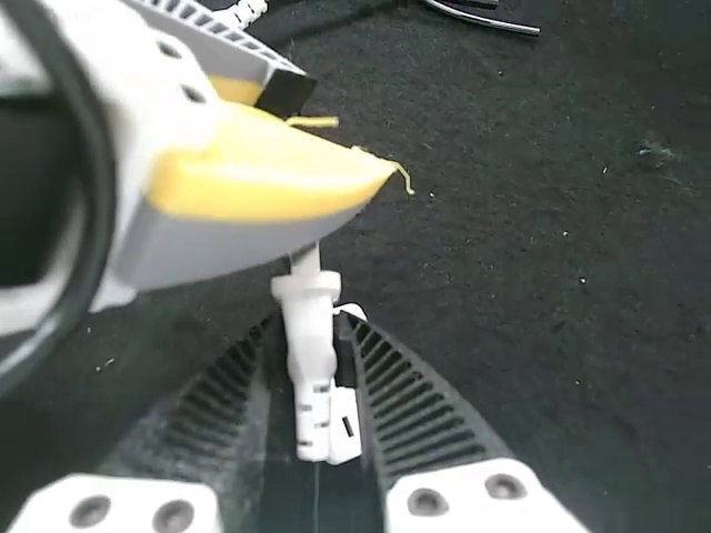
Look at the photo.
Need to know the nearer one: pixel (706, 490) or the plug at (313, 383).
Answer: plug at (313, 383)
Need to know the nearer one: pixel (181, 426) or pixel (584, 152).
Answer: pixel (181, 426)
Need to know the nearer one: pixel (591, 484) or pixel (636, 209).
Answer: pixel (591, 484)
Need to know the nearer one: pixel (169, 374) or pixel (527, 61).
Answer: pixel (169, 374)
